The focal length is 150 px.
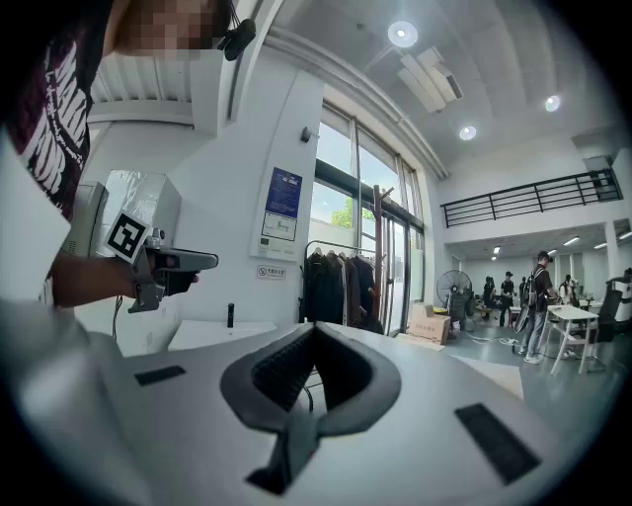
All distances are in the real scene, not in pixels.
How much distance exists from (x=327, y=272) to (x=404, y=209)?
2.71 meters

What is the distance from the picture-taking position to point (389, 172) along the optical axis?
312.5 centimetres

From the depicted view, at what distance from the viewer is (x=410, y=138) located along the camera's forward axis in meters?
2.92

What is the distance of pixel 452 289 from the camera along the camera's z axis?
8.569ft

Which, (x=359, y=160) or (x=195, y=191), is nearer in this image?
(x=195, y=191)

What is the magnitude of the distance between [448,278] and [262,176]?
13.539 feet

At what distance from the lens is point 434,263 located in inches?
123.59

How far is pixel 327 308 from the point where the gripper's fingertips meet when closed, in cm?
115.0

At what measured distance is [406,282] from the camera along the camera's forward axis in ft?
9.27

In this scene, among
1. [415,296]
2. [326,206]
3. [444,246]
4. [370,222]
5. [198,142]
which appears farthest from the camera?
[444,246]

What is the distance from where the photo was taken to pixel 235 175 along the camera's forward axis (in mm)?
1099

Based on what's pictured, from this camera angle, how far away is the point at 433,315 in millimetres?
2435

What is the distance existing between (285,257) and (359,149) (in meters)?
2.75

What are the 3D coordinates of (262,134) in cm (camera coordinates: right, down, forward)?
(-53.4, -116.4, 121.7)

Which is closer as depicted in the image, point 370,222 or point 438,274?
point 370,222

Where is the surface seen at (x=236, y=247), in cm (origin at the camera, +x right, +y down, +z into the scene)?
(-62.0, -3.2, 108.7)

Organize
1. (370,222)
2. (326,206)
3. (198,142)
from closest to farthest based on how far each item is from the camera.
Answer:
1. (198,142)
2. (326,206)
3. (370,222)

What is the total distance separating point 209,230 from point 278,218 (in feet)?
1.86

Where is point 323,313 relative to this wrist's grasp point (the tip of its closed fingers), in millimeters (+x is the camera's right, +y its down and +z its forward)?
(70, 460, 1070)

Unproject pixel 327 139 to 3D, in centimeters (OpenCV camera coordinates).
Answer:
(19.4, -187.5, 215.6)

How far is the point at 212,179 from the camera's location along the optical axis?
3.308 feet

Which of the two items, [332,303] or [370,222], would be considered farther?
[370,222]

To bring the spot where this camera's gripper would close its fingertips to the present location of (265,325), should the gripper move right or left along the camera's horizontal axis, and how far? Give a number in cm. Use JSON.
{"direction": "left", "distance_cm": 39.2}

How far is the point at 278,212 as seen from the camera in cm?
125.2

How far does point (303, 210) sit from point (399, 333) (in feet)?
10.10

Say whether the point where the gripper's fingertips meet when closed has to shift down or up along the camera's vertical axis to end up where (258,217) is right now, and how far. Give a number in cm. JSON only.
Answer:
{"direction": "up", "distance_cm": 33.0}

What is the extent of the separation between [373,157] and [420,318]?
350.8 centimetres
